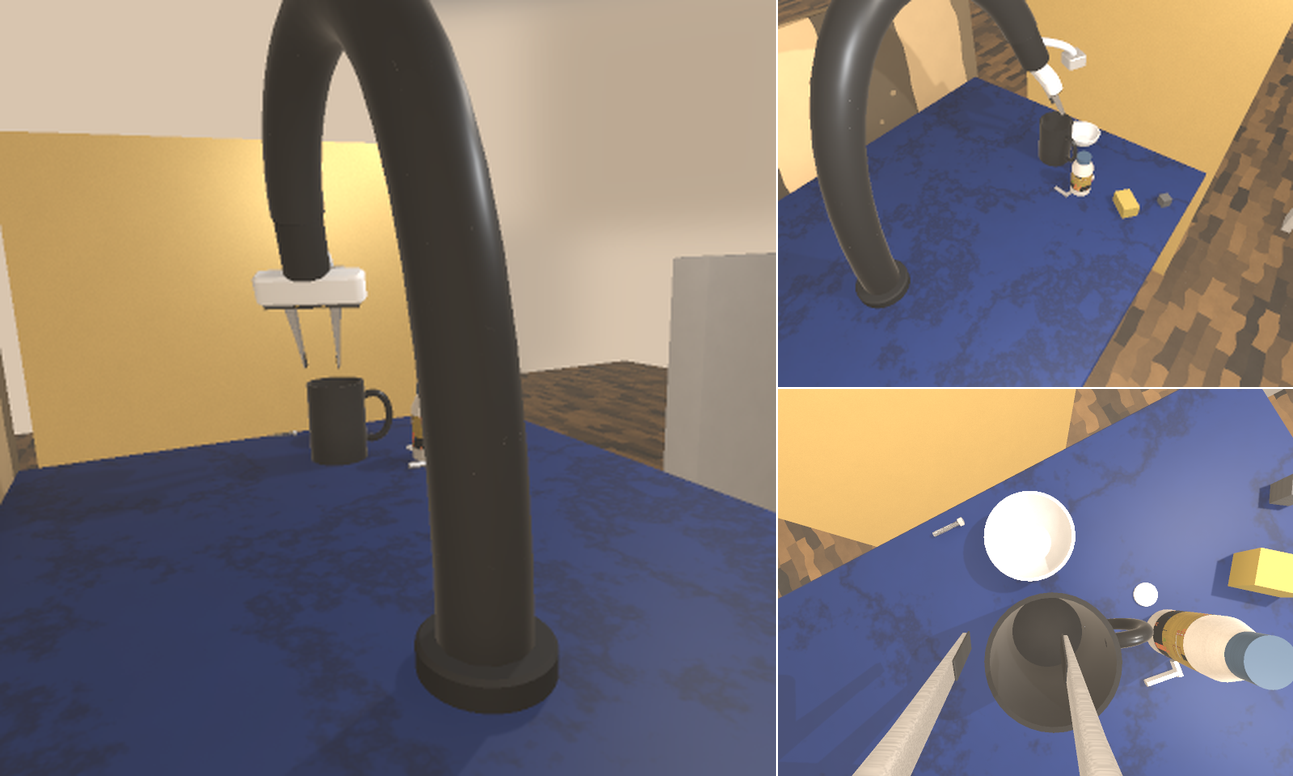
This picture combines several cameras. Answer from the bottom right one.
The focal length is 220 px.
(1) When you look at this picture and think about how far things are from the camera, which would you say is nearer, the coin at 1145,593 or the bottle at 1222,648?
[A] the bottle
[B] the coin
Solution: [A] the bottle
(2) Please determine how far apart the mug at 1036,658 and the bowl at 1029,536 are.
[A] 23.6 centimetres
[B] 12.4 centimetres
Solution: [B] 12.4 centimetres
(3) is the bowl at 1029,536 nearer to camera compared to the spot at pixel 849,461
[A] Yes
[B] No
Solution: [A] Yes
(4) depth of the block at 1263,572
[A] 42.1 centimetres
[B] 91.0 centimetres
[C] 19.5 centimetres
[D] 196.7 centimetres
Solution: [C] 19.5 centimetres
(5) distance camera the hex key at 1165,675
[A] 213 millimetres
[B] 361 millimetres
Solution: [A] 213 millimetres
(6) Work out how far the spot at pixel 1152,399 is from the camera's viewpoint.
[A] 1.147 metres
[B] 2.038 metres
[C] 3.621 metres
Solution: [A] 1.147 metres
